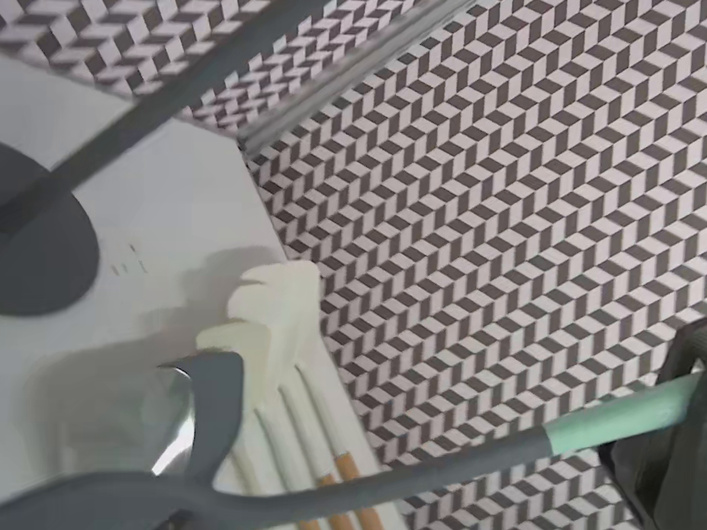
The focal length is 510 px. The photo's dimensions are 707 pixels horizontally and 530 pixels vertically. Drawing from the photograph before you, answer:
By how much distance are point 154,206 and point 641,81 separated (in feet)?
2.051

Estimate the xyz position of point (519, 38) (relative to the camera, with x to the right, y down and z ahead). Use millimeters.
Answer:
(243, -304, 686)

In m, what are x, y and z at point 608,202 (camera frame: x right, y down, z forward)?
(0.351, -0.079, 0.650)

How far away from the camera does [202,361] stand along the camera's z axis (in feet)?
1.513

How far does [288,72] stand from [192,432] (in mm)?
487

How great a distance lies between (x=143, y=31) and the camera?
553 millimetres

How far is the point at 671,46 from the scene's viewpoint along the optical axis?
610mm

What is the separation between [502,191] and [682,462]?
0.555 metres

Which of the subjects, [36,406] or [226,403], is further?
[226,403]

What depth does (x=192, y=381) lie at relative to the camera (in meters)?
0.448

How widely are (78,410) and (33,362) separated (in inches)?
1.76

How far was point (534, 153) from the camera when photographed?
0.686 m

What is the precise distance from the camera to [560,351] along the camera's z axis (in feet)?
2.243

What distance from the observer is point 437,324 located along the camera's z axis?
75.0 cm

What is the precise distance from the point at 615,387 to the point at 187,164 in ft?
2.065

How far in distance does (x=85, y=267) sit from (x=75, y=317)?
1.87 inches

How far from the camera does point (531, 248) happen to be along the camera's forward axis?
693 millimetres

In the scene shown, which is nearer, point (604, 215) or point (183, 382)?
point (183, 382)

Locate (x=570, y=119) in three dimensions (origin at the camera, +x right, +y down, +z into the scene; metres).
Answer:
(0.307, -0.190, 0.664)

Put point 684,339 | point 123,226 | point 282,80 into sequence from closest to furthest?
point 684,339
point 123,226
point 282,80

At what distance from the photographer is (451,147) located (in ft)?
2.402

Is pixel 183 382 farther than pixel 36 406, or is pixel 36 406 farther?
pixel 183 382

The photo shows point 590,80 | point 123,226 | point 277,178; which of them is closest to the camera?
point 123,226
